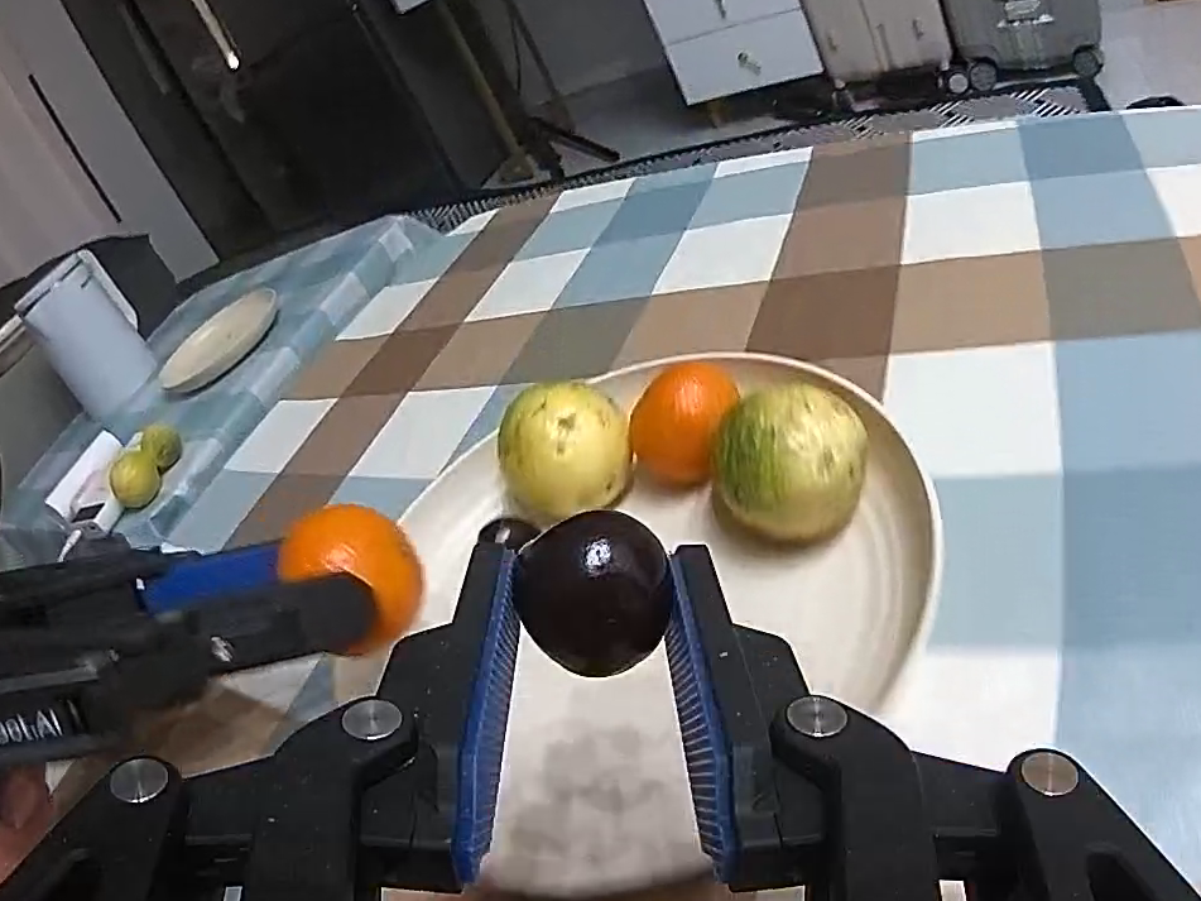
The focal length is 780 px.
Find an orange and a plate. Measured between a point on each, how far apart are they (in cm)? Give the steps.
Orange: pixel (673, 423), depth ≈ 25.5 cm
Plate: pixel (245, 321), depth ≈ 94.0 cm
Offset across the image ≈ 48.1 cm
Depth offset = 94.0 − 25.5 = 68.5 cm
Straight-line distance = √(offset across the image² + depth offset²) = √(48.1² + 68.5²) = 83.7 cm
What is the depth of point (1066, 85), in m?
1.296
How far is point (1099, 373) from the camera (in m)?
0.228
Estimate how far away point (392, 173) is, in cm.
219.0
